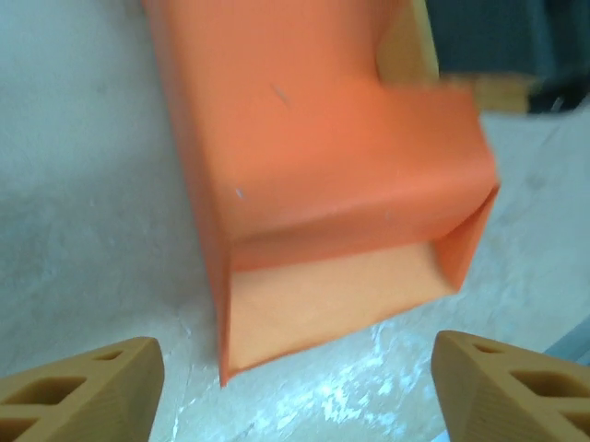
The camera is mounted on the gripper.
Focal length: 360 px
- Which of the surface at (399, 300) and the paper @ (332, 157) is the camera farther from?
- Probably the surface at (399, 300).
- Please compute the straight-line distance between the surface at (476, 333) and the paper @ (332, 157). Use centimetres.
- That's roughly 19.1 cm.
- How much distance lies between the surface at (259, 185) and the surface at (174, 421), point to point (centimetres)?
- My estimate is 12.8 cm.
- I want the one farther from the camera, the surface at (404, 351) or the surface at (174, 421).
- The surface at (404, 351) is the farther one.
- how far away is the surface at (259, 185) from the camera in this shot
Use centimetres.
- About 13.4 cm from the camera.
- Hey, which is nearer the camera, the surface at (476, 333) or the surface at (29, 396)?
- The surface at (29, 396), by the look of it.
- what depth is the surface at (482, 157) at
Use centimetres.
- Approximately 17.7 cm.
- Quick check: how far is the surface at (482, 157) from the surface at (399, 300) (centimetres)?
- roughly 10.3 cm
